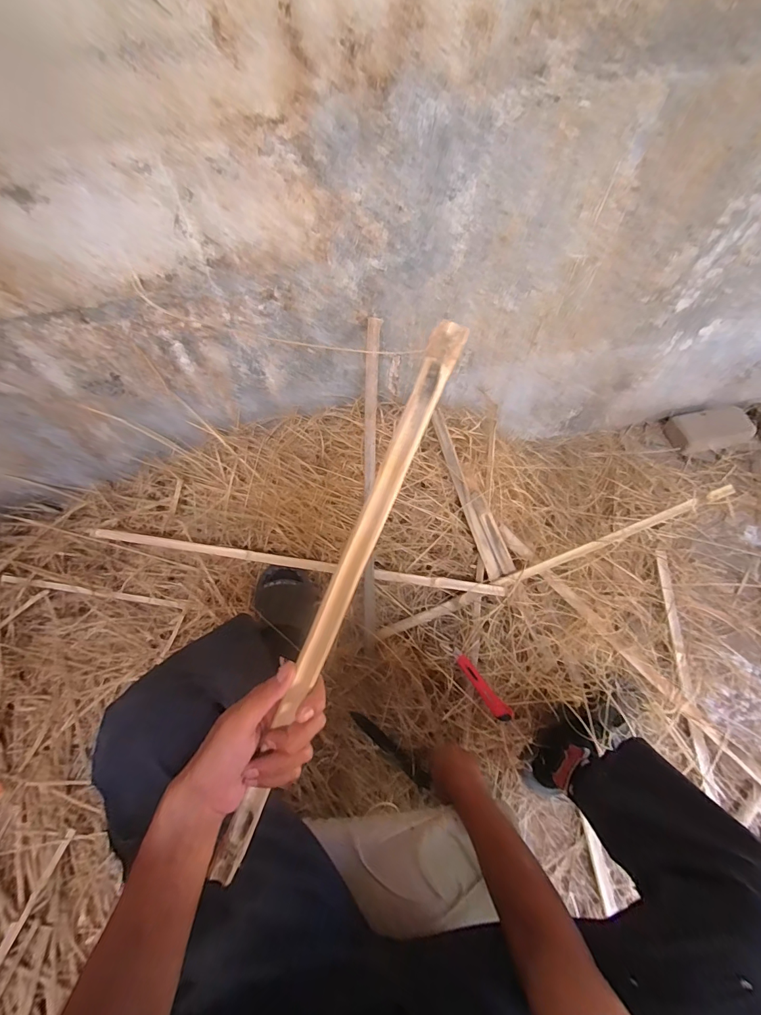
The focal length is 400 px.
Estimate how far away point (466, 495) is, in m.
0.89
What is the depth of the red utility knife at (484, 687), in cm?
81.0
